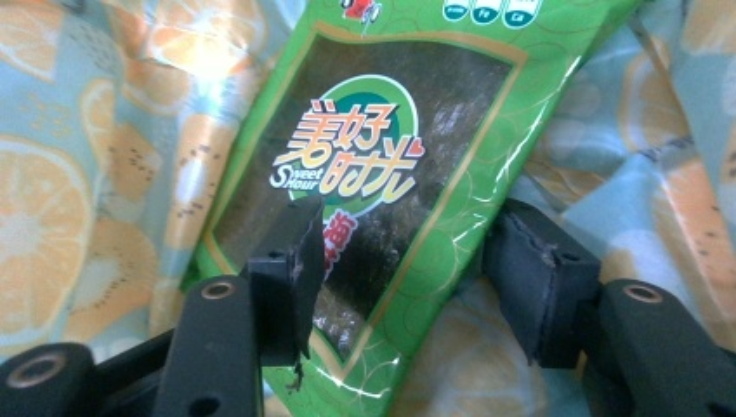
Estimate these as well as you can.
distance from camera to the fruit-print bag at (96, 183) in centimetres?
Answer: 11.9 centimetres
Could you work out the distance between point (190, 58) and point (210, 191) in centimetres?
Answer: 4.9 centimetres
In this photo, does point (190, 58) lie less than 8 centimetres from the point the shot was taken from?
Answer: no
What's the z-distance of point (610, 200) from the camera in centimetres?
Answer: 11.1 centimetres
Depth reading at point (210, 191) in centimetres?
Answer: 13.9 centimetres
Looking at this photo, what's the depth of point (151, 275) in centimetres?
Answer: 15.5 centimetres
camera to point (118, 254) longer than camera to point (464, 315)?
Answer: yes
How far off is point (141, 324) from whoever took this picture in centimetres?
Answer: 14.0 centimetres
